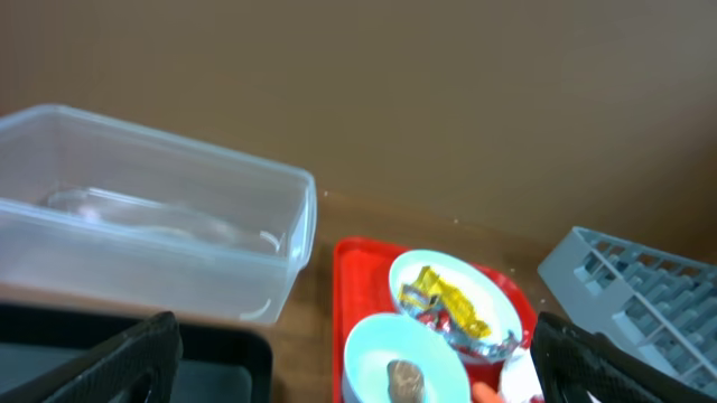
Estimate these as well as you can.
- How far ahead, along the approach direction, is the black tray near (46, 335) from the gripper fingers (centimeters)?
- About 13.4 cm along the axis.
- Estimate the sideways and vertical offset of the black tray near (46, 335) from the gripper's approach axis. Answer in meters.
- Move the gripper 0.242 m left and 0.144 m down.
